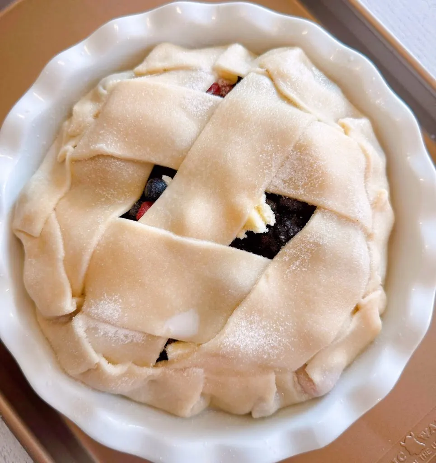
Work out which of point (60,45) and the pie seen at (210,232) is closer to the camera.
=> pie seen at (210,232)
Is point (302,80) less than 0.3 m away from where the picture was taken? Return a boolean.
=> false
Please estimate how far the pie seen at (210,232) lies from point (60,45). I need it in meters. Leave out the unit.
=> 0.202
